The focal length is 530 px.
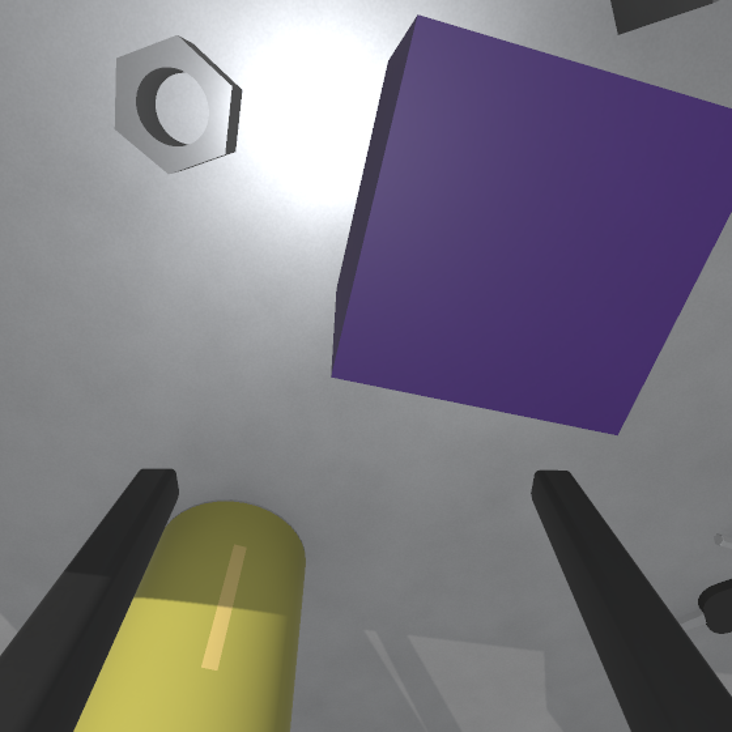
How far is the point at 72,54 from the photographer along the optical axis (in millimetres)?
128

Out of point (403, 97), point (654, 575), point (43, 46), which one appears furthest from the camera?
point (654, 575)

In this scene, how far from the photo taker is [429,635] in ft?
0.713

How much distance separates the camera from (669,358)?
168 millimetres

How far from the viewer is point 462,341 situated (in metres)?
0.098

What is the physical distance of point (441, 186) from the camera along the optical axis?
0.087 m

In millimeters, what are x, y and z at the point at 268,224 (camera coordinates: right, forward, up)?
(-27, 147, 39)

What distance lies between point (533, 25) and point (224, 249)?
9.8 centimetres

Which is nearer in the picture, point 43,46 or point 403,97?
point 403,97

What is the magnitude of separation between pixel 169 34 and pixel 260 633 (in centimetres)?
15.4

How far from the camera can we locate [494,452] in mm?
181

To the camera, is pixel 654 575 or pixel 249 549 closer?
pixel 249 549

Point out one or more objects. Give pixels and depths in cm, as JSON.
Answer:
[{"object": "key", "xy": [713, 609], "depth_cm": 21.1}, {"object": "block", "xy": [526, 229], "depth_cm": 9.0}, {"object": "nut", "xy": [141, 103], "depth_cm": 12.5}]

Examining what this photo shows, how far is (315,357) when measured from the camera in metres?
0.164

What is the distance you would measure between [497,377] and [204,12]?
0.362 feet

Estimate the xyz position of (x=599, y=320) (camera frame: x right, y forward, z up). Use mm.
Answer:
(43, 97, 8)

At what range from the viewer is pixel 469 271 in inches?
3.65

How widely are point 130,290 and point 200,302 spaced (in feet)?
0.066
